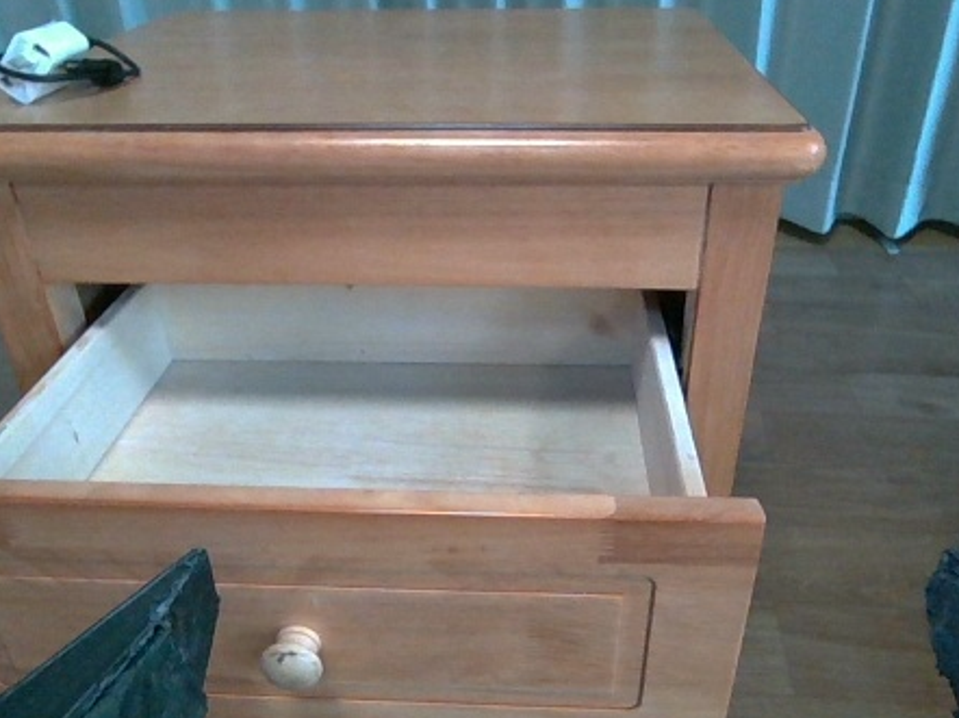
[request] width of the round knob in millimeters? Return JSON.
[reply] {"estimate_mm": 23}
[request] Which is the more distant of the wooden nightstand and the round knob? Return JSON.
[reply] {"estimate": "wooden nightstand"}
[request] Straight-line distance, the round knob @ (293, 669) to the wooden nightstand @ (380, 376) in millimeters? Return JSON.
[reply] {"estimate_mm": 285}
